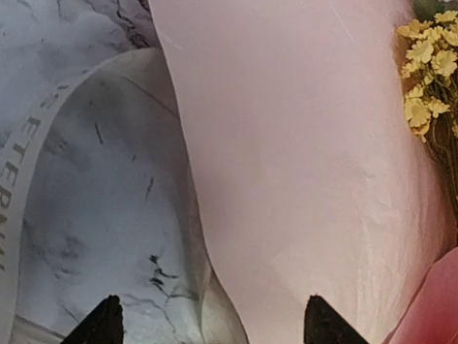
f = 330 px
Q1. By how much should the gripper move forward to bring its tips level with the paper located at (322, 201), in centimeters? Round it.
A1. 8 cm.

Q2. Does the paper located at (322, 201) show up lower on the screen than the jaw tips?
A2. No.

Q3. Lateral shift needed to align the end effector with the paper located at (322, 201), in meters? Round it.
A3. Right 0.06 m.

